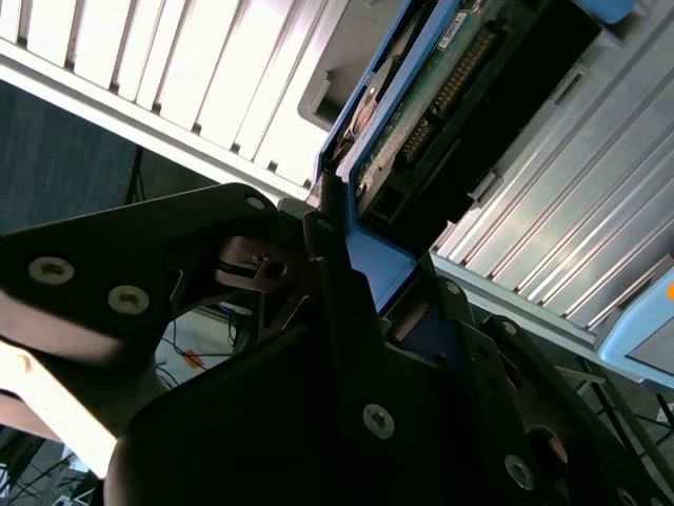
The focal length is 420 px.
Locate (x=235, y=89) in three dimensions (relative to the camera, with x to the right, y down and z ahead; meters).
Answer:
(-0.092, -0.147, 0.378)

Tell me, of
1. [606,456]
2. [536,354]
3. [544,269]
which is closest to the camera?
[606,456]

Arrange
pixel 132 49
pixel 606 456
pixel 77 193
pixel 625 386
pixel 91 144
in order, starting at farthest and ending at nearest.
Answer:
pixel 625 386, pixel 77 193, pixel 91 144, pixel 132 49, pixel 606 456

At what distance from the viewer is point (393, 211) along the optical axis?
0.130 meters

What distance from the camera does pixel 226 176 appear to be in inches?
16.58

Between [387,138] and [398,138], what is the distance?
0.58 inches

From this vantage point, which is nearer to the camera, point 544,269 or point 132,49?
point 132,49

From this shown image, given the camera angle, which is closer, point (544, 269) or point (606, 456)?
point (606, 456)

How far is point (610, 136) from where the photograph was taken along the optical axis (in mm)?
397

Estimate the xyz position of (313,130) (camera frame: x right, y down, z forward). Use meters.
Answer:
(-0.021, -0.115, 0.397)

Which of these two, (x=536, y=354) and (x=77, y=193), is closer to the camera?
(x=536, y=354)

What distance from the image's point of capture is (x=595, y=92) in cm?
37.7

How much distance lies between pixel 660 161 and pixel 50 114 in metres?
1.424

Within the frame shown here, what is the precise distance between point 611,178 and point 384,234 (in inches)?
15.58

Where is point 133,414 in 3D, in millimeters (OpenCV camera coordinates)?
(-32, 26, 64)

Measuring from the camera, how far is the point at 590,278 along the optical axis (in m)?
0.485

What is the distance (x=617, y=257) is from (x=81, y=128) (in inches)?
53.08

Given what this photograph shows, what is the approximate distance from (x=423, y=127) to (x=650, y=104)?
15.25 inches

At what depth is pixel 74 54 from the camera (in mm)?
364

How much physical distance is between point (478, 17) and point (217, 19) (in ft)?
1.009

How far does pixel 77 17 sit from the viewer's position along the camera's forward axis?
13.70 inches

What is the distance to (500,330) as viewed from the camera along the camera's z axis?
12.0cm

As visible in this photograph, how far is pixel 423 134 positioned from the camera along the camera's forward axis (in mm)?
119
